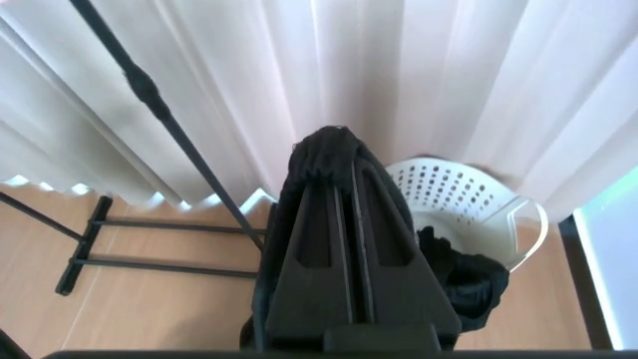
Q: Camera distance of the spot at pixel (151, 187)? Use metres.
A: approximately 1.34 metres
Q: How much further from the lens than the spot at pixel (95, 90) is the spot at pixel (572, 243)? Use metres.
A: approximately 0.26 metres
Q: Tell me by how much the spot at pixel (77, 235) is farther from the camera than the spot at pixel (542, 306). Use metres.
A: approximately 0.24 metres
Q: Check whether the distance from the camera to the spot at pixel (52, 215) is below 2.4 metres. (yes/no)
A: yes
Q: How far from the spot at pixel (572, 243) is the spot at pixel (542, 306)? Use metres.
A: approximately 0.23 metres
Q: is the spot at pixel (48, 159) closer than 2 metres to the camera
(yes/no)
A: yes
